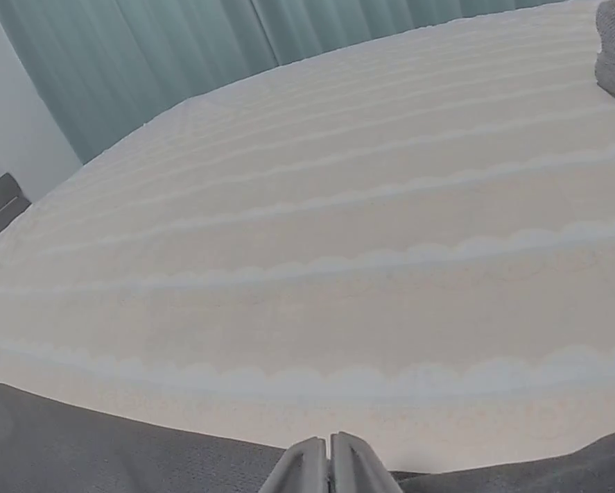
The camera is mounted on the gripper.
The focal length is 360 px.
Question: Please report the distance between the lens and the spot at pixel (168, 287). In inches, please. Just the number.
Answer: 10.3

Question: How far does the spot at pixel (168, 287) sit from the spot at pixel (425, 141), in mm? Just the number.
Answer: 244

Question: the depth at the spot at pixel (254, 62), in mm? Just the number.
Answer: 1520

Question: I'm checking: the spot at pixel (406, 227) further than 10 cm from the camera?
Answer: Yes.

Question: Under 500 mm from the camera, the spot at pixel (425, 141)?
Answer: Yes.

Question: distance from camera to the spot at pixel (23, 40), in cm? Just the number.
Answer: 167.3

